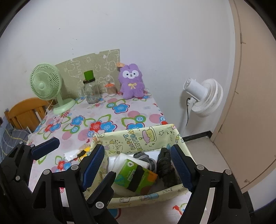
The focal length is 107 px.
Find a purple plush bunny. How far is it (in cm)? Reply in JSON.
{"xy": [132, 82], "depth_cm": 55.2}
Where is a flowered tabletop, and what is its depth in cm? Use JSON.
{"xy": [103, 120], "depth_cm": 43.6}
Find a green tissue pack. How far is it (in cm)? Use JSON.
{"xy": [133, 174], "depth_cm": 17.3}
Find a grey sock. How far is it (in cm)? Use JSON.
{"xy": [143, 157], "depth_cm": 23.5}
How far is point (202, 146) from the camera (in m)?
1.11
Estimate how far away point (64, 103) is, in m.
0.56
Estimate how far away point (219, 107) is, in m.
0.90
